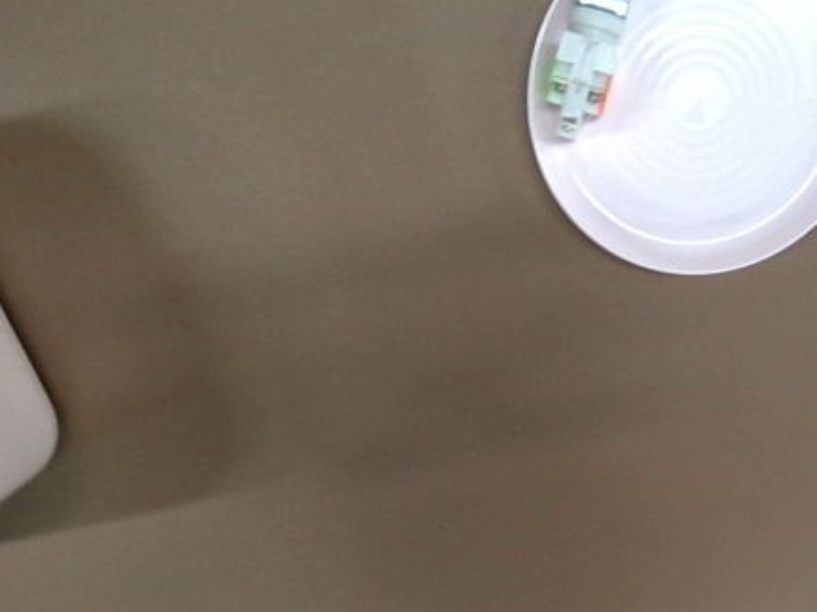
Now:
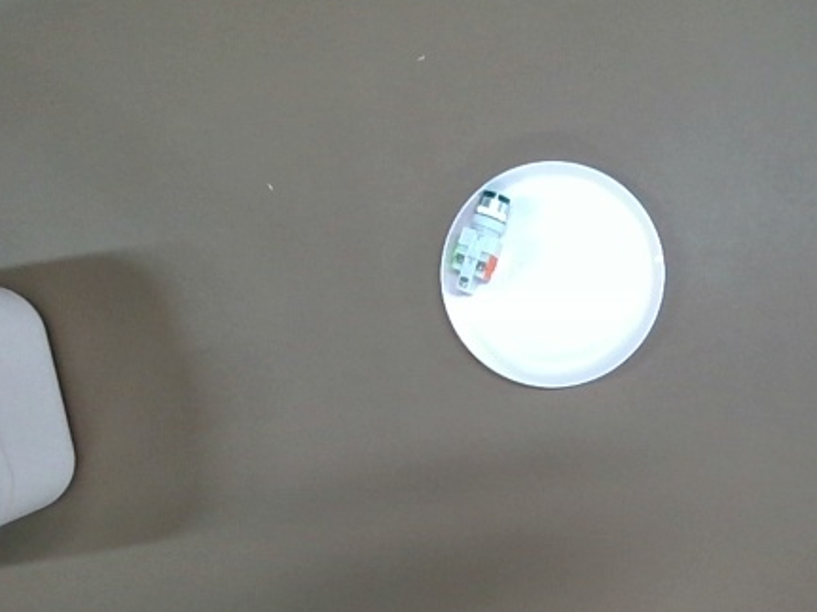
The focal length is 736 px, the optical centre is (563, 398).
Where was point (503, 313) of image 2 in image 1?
[623, 166]
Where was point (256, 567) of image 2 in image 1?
[315, 528]
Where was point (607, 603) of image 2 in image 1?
[772, 547]
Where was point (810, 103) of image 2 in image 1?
out of view
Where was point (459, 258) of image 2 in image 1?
[560, 85]
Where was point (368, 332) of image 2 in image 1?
[425, 209]
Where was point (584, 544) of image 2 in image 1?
[743, 478]
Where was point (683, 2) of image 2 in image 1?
out of view
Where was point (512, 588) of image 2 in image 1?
[648, 535]
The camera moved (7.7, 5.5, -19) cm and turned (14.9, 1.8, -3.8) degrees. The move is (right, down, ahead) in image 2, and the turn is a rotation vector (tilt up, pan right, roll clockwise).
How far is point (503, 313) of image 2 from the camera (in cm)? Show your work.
In image 1: (623, 166)
Lens distortion: small
Without the rotation = (623, 166) rotated by (-14.9, -1.8, 3.8) degrees = (606, 368)
Parallax in x = 606 - 503 = 103 px
Pixels from centre = 606 - 563 = 43 px
Depth = (focal length · move right - pixels from centre · move ahead) / parallax = (736 · 7.7 - 43 · (-19)) / 103 = (5667.2 - (-817)) / 103 = 6484.2 / 103 = 63.0 cm
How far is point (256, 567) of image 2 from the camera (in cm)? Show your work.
In image 1: (315, 528)
Lens distortion: small
Without the rotation = (315, 528) rotated by (-14.9, -1.8, 3.8) degrees = (251, 723)
Parallax in y = 723 - 567 = 156 px
Pixels from centre = 723 - 398 = 325 px
Depth = (focal length · move down - pixels from centre · move ahead) / parallax = (736 · 5.5 - 325 · (-19)) / 156 = (4048 - (-6175)) / 156 = 10223 / 156 = 65.5 cm
